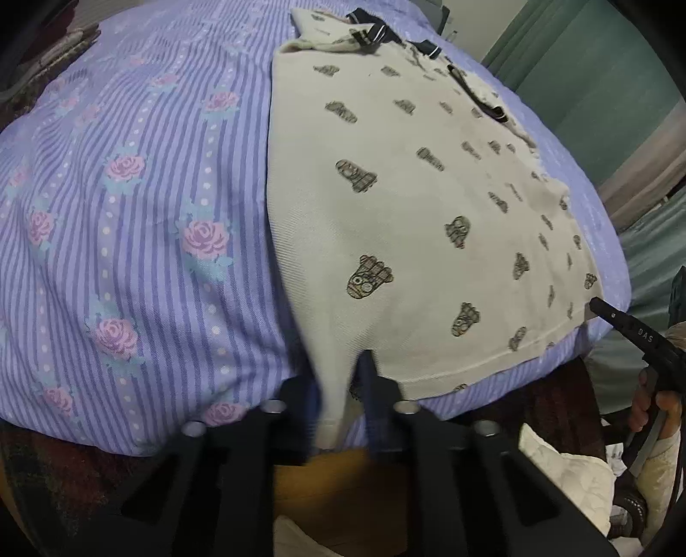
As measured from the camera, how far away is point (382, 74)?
0.555ft

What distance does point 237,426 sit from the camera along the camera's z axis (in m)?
0.069

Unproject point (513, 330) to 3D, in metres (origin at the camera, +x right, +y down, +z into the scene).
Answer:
(0.123, 0.027, 0.156)

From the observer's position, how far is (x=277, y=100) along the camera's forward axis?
125mm

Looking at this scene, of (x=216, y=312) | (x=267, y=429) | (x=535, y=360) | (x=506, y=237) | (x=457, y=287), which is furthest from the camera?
(x=535, y=360)

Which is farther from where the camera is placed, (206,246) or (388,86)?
(388,86)

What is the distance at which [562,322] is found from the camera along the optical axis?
0.618 feet

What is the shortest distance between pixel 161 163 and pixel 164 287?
0.066m

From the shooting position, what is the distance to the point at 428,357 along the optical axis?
5.09 inches

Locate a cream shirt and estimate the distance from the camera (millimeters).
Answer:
[407, 193], 132 millimeters

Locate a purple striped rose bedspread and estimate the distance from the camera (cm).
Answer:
[128, 214], 8.9 cm

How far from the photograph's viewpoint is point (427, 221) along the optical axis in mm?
133

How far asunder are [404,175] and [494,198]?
88 mm

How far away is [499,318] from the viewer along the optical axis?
149mm

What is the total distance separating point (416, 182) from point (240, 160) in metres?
0.096

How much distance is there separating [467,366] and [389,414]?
0.088 m

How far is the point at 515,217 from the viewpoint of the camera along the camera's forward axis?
0.171 m

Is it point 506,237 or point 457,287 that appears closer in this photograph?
point 457,287

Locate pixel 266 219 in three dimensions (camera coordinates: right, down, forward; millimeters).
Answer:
(-32, -31, 108)
